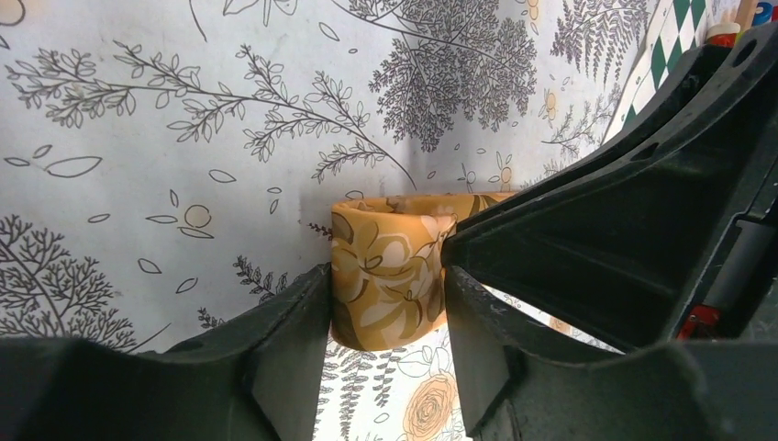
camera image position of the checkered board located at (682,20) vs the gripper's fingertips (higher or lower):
higher
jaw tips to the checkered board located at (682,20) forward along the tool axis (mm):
303
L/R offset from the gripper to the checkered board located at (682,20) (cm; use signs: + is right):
27.6
